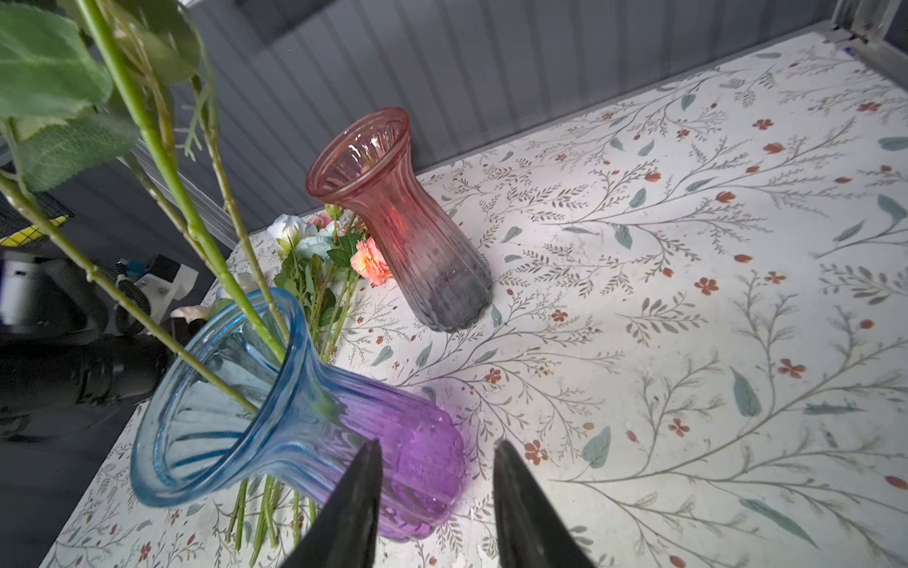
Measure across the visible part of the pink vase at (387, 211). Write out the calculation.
Actual size ≈ 22.1 cm
Edge pixels: (345, 130), (451, 331)
Apparent size = √((451 − 345)² + (331 − 130)²) = 227 px
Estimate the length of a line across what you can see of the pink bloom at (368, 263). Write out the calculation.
Actual size ≈ 6.6 cm
Edge pixels: (357, 243), (380, 284)
Apparent size = √((380 − 357)² + (284 − 243)²) = 47 px
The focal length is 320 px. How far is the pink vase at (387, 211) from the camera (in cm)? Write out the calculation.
Depth = focal length × actual size ÷ apparent size = 320 × 22.1 ÷ 227 = 31.2 cm
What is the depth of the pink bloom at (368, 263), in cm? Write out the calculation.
Depth = focal length × actual size ÷ apparent size = 320 × 6.6 ÷ 47 = 44.9 cm
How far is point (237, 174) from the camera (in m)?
0.742
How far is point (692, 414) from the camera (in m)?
0.242
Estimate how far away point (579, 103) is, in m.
0.531
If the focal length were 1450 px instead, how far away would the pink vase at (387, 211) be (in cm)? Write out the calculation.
Depth = focal length × actual size ÷ apparent size = 1450 × 22.1 ÷ 227 = 141.2 cm
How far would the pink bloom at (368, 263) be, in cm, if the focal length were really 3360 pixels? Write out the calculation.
Depth = focal length × actual size ÷ apparent size = 3360 × 6.6 ÷ 47 = 471.8 cm
